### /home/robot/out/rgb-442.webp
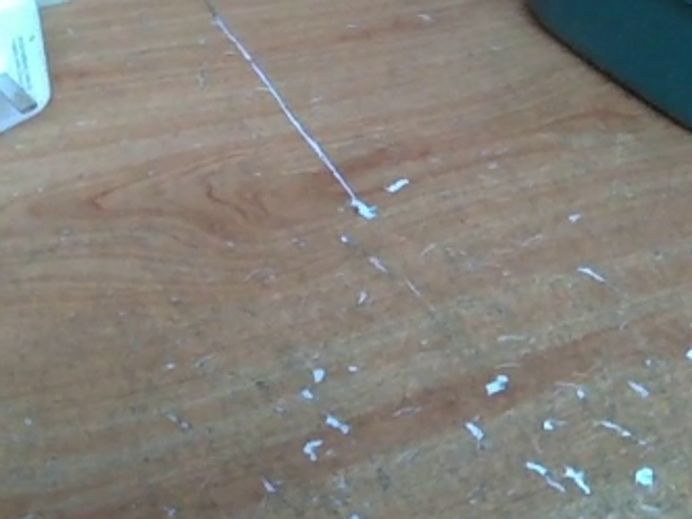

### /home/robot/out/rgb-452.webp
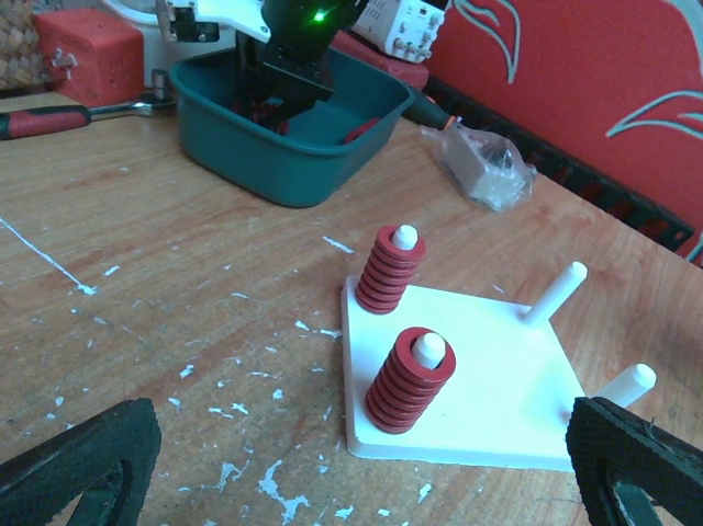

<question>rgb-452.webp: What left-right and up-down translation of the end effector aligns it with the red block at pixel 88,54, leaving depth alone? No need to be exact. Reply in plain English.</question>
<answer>Move 225 millimetres left and 80 millimetres up to align with the red block at pixel 88,54.</answer>
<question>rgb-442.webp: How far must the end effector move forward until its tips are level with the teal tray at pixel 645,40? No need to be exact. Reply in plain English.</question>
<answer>Estimated 256 millimetres.</answer>
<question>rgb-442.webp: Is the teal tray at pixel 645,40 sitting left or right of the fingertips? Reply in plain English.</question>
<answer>Right for the teal tray at pixel 645,40.</answer>
